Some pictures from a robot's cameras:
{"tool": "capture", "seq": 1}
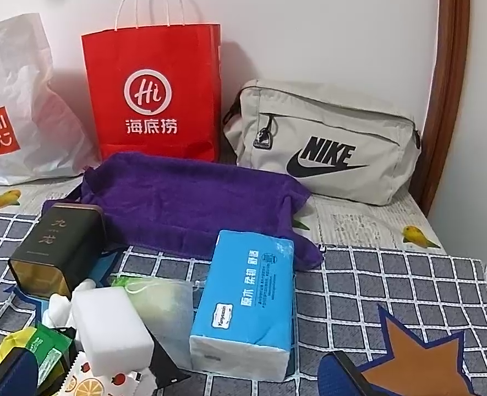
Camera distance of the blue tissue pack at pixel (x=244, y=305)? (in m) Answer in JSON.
{"estimate_m": 0.294}
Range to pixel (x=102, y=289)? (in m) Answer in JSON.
{"estimate_m": 0.279}
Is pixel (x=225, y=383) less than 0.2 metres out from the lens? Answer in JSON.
{"estimate": false}
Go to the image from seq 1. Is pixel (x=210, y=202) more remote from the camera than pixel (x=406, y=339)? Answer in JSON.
{"estimate": true}
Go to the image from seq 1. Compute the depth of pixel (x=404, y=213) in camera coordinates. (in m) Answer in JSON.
{"estimate_m": 0.594}
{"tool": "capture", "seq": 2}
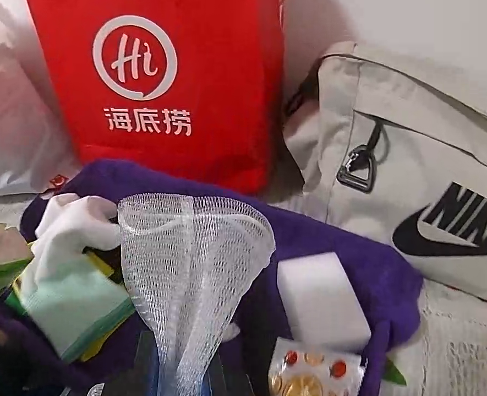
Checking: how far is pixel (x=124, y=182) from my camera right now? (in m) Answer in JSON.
{"estimate_m": 0.351}
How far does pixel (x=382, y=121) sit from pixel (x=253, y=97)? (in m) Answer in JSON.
{"estimate_m": 0.111}
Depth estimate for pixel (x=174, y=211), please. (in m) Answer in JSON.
{"estimate_m": 0.121}
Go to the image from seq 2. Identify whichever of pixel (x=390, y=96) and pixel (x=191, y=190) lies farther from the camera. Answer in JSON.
{"estimate": "pixel (x=191, y=190)"}
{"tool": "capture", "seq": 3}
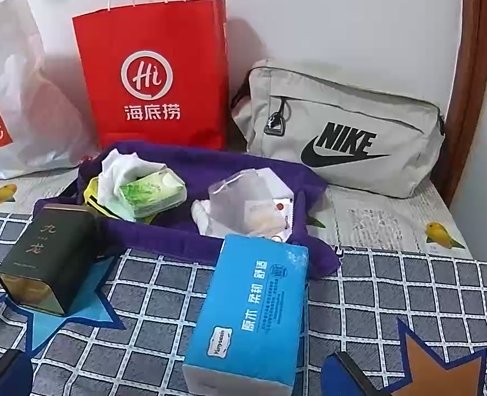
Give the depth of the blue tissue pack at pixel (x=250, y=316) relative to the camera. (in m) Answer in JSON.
{"estimate_m": 0.265}
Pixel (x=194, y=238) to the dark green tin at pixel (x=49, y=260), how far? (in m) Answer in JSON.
{"estimate_m": 0.160}
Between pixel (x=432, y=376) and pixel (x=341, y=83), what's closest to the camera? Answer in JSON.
{"estimate": "pixel (x=432, y=376)"}
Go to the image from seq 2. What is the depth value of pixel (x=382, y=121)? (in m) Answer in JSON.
{"estimate_m": 0.268}
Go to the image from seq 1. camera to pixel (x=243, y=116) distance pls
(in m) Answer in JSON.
{"estimate_m": 0.611}
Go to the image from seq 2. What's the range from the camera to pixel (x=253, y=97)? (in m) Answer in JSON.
{"estimate_m": 0.283}
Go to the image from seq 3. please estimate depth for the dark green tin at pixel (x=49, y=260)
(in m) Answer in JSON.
{"estimate_m": 0.298}
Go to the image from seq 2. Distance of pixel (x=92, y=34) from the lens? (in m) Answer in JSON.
{"estimate_m": 0.266}
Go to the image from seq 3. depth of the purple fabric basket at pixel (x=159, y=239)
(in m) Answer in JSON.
{"estimate_m": 0.383}
